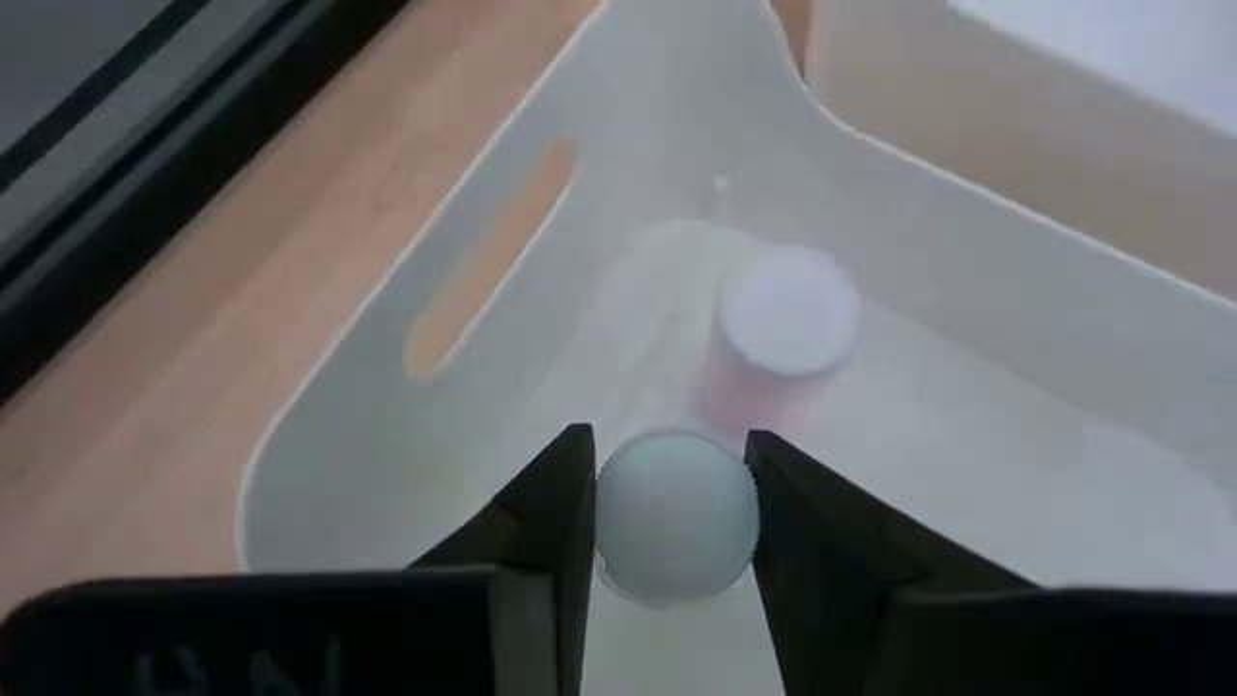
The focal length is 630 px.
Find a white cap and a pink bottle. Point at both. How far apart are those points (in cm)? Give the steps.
White cap: pixel (673, 521), depth ≈ 9.3 cm
Pink bottle: pixel (781, 333), depth ≈ 11.2 cm
Difference across the image ≈ 3.5 cm
Depth difference = 11.2 − 9.3 = 1.9 cm
Total distance = √(difference across the image² + depth difference²) = √(3.5² + 1.9²) = 4.0 cm
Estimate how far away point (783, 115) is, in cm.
13.7
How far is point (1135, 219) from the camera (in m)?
0.16
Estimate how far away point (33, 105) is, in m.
0.20
